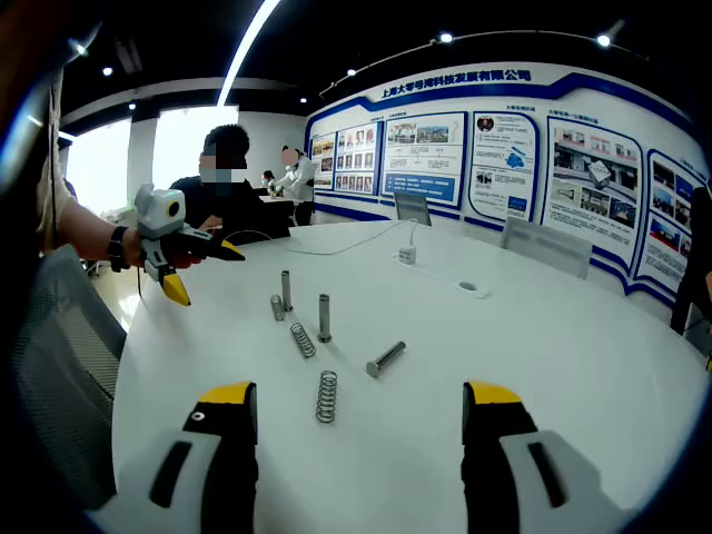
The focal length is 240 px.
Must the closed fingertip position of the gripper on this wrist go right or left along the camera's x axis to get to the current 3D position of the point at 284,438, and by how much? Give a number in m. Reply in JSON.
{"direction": "left", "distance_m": 0.063}

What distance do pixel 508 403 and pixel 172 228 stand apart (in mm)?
373

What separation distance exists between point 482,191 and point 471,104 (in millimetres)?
937

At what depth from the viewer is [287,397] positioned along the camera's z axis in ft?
0.598

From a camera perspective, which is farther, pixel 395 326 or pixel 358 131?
pixel 358 131

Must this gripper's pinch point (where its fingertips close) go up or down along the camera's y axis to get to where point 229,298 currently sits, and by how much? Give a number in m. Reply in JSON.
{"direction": "up", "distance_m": 0.023}

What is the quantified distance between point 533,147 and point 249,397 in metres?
2.271

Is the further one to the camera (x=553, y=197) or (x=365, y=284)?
(x=553, y=197)

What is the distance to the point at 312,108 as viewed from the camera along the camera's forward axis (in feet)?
12.624

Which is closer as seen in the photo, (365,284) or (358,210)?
(365,284)

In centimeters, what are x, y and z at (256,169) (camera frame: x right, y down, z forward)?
(-201.2, -203.7, 389.0)

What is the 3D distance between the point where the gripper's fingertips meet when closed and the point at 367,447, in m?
0.071

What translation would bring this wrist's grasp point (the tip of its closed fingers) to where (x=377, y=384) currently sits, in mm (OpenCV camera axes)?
(13, 44, 83)

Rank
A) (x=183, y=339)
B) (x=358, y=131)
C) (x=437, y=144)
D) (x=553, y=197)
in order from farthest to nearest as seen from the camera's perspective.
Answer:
(x=358, y=131), (x=437, y=144), (x=553, y=197), (x=183, y=339)

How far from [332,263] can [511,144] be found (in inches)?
80.30

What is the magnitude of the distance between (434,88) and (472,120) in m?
0.666

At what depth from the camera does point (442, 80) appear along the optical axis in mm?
1793

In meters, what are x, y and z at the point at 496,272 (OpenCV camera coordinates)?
(0.372, -0.008, 0.563)

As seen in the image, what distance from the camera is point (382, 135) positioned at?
267.2cm

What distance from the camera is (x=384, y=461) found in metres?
0.131

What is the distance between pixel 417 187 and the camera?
244.7cm

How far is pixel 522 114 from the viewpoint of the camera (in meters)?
1.309

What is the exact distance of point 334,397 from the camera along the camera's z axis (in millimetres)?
186

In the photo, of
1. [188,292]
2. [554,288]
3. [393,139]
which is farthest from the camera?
[393,139]

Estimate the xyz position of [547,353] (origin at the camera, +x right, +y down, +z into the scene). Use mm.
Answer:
(269, 113, 243)

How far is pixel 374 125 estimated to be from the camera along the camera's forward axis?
272.6cm

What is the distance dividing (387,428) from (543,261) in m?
0.953
